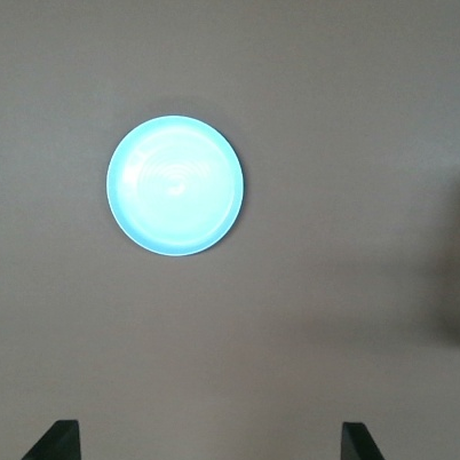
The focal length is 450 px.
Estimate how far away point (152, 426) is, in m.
0.672
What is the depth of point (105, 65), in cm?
58.9
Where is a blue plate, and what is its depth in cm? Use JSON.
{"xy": [174, 174], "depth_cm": 60.1}
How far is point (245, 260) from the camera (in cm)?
62.5
